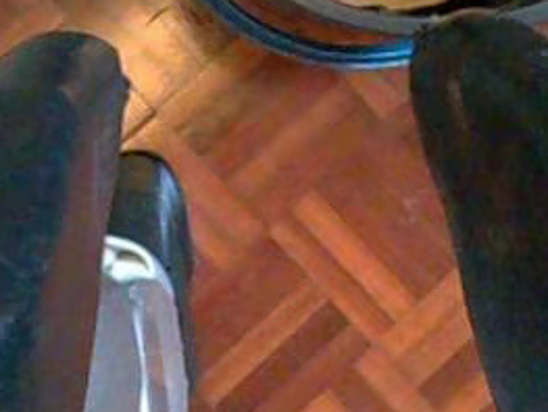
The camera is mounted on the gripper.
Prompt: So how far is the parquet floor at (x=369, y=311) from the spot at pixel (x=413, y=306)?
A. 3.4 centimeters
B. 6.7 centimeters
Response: A

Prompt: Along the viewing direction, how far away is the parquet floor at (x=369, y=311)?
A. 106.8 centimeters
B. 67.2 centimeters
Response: B

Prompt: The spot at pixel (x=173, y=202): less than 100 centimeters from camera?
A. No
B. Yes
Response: B

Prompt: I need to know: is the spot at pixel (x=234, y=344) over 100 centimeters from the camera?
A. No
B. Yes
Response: A

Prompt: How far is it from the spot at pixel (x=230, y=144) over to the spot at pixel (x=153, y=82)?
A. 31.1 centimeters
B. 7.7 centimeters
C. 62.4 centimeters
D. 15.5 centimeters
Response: B

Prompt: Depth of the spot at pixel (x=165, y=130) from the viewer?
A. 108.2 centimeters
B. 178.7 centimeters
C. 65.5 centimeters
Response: C

